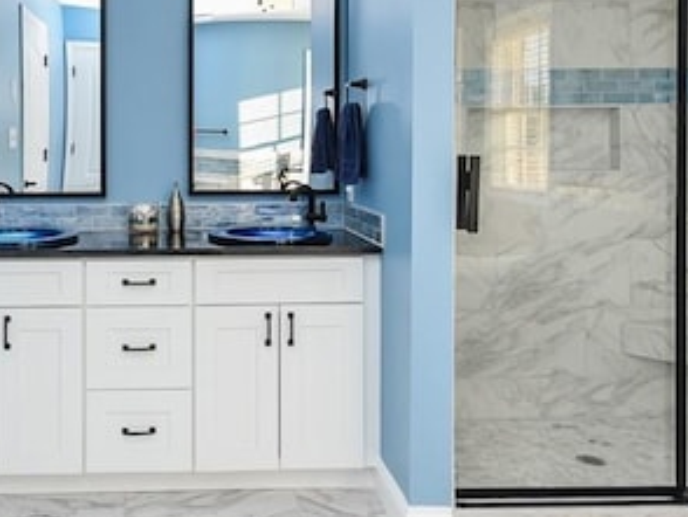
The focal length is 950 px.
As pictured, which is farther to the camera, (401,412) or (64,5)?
(64,5)

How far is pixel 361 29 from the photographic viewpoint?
3691 millimetres

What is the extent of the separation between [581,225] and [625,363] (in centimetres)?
49

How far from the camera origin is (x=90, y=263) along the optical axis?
340cm

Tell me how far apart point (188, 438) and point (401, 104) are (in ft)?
4.69

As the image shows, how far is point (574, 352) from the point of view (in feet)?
10.7

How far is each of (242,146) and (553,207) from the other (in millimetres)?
1426

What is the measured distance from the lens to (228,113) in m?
3.98

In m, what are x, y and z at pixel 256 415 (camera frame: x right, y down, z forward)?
(-0.31, 0.56, 3.48)

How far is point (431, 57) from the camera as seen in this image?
2.87 m

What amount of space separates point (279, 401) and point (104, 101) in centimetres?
148

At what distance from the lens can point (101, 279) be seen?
3.41 m

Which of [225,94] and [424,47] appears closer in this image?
[424,47]

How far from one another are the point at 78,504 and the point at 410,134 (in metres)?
1.76

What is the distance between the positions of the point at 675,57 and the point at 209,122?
6.21 ft

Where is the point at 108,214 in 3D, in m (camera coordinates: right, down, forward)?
(-0.99, -0.19, 4.02)

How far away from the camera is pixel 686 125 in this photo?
3.05m

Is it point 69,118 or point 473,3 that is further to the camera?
point 69,118

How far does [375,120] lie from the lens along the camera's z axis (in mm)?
3497

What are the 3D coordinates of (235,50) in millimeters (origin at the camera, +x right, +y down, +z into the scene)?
(-459, -881, 3953)

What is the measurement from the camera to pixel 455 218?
2955 millimetres
